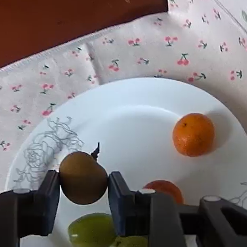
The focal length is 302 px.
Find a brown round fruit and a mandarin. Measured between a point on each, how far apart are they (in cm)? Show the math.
Brown round fruit: pixel (84, 177), depth ≈ 13.7 cm
Mandarin: pixel (193, 134), depth ≈ 20.7 cm
Offset across the image ≈ 8.1 cm
Depth offset = 20.7 - 13.7 = 7.0 cm
Straight-line distance = √(offset across the image² + depth offset²) = √(8.1² + 7.0²) = 10.7 cm
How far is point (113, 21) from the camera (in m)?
0.367
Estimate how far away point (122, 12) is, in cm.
35.9
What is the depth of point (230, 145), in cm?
20.8
